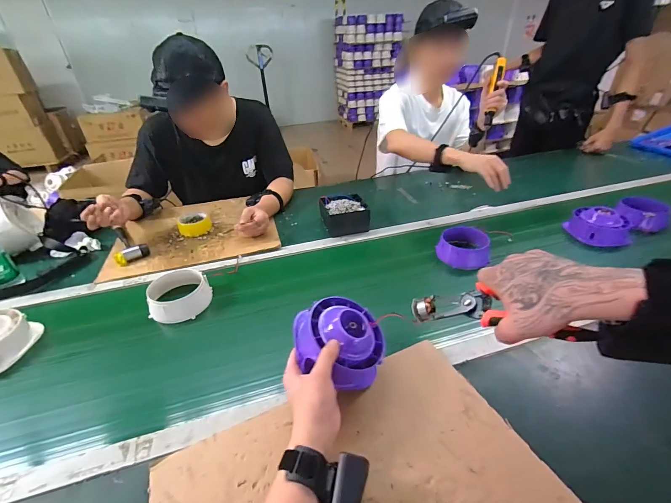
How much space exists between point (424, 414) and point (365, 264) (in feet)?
1.636

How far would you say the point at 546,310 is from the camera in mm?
306

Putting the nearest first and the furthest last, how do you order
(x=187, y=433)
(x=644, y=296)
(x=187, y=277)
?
(x=644, y=296)
(x=187, y=433)
(x=187, y=277)

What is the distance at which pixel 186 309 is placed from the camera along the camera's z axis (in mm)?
674

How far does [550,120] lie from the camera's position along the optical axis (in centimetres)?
149.5

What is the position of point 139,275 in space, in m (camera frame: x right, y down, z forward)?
(-0.491, 0.059, 0.805)

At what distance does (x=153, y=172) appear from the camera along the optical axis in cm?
109.7

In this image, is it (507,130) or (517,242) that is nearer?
(517,242)

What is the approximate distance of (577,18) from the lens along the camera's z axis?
1.286 metres

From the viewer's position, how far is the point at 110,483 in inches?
16.46

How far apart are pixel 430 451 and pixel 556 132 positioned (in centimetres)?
162.5

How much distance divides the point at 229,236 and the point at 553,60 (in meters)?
1.567

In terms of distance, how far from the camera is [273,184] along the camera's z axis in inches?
42.12

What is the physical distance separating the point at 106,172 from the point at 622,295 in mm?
2156

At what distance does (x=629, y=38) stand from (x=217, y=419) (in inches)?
72.08

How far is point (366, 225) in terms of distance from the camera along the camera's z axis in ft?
3.025

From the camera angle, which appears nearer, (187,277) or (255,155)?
(187,277)

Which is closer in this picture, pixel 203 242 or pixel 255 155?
pixel 203 242

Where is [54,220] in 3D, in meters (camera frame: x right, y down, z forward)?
(-0.826, -0.091, 0.946)

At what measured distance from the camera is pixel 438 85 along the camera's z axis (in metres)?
1.160

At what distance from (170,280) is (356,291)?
47.2 cm

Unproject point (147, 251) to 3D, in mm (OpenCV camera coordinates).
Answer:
(-505, 1, 862)

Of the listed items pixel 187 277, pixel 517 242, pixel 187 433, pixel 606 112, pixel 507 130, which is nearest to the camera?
pixel 187 433
